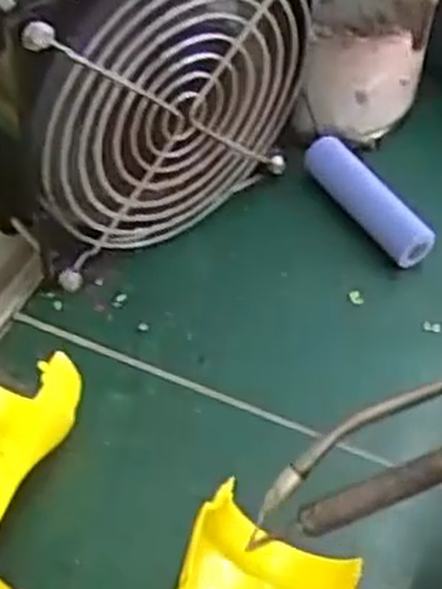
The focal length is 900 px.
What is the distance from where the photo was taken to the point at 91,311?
1.116ft

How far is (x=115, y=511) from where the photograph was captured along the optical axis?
289 millimetres

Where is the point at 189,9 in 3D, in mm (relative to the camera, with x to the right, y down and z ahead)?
(-10, -88, 292)

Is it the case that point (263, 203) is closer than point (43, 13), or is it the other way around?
point (43, 13)

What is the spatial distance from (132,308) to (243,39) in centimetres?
10.4

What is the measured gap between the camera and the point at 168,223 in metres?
0.356

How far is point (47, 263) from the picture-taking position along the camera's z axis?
339 mm

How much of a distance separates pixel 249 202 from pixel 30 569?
0.179 meters

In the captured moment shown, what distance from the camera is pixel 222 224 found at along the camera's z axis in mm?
373

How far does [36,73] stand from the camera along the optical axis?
26.9 cm

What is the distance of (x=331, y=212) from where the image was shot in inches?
14.92

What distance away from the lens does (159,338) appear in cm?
33.5

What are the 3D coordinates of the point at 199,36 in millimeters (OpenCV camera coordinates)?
(-7, -83, 302)

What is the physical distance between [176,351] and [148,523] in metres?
0.070

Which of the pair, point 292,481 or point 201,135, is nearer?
point 292,481

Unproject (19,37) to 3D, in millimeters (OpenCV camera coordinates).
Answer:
(-56, -71, 259)

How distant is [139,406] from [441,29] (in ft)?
0.763

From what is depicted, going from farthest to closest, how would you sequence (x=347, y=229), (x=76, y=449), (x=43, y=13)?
(x=347, y=229) → (x=76, y=449) → (x=43, y=13)

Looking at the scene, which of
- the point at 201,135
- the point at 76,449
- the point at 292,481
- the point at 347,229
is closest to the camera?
the point at 292,481

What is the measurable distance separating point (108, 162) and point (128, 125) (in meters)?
0.015

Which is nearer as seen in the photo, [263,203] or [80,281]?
[80,281]

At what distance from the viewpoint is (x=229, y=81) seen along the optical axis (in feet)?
1.058

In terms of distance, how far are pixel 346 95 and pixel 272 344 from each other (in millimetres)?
113
